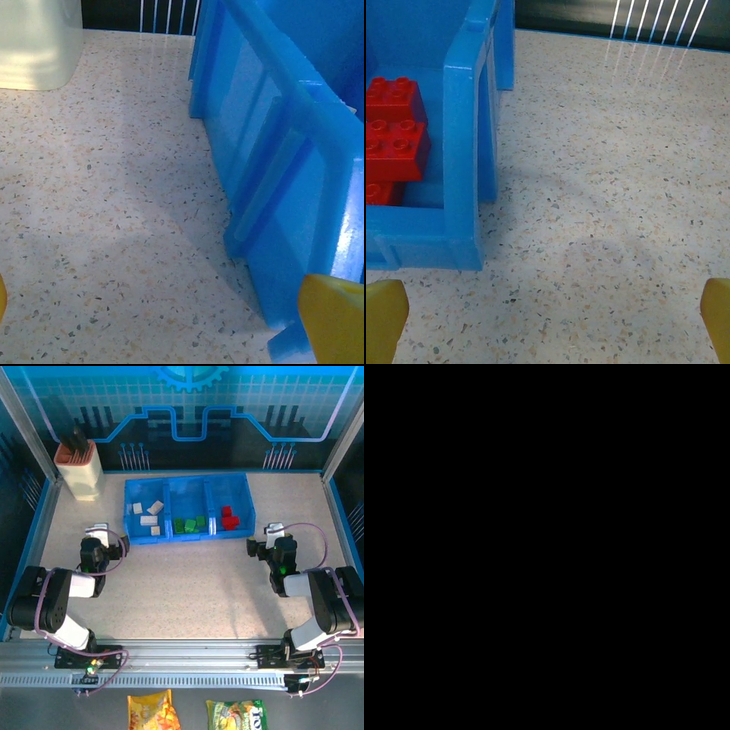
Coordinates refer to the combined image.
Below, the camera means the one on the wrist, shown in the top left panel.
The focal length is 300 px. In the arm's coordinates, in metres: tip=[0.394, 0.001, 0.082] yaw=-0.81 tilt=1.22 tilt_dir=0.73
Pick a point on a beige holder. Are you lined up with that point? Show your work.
Beige holder: pixel (2, 38)
Spot straight below the gripper: (139, 348)
Error right in the picture: about -0.130 m
Error up in the picture: about 0.225 m
Picture right, in the arm's axes = (cos(yaw), sin(yaw)) = (cos(-0.81), sin(-0.81)) = (0.689, -0.724)
Picture up, in the arm's axes = (-sin(yaw), cos(yaw)) = (0.724, 0.689)
Move = error right * picture right + error up * picture up = -0.130 * (0.689, -0.724) + 0.225 * (0.724, 0.689) = (0.073, 0.249) m
New position = tip + move = (0.394, 0.001) + (0.073, 0.249) = (0.467, 0.250) m
Distance to move = sqrt(0.073^2 + 0.249^2) = 0.259 m
Lined up (within 0.02 m)? 0.259 >= 0.02, so no
